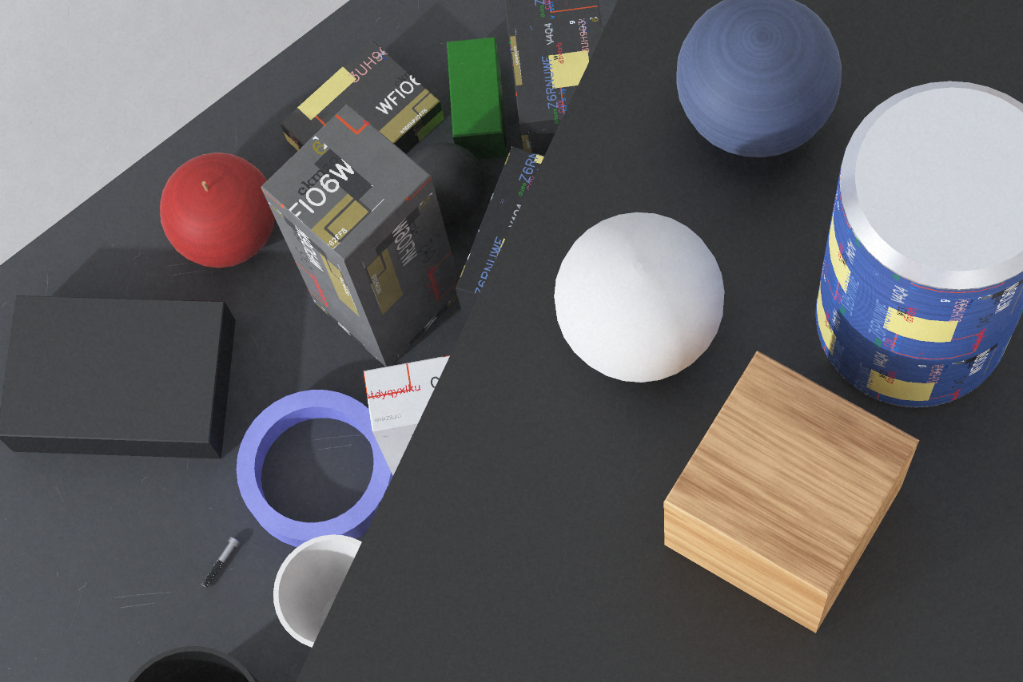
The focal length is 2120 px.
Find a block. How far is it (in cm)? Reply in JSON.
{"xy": [476, 97], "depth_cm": 139.6}
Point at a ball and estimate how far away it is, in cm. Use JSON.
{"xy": [758, 76], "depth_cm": 70.5}
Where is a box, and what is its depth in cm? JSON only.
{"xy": [365, 234], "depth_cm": 120.2}
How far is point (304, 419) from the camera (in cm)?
137.1
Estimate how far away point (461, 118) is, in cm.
139.2
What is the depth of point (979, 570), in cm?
70.0
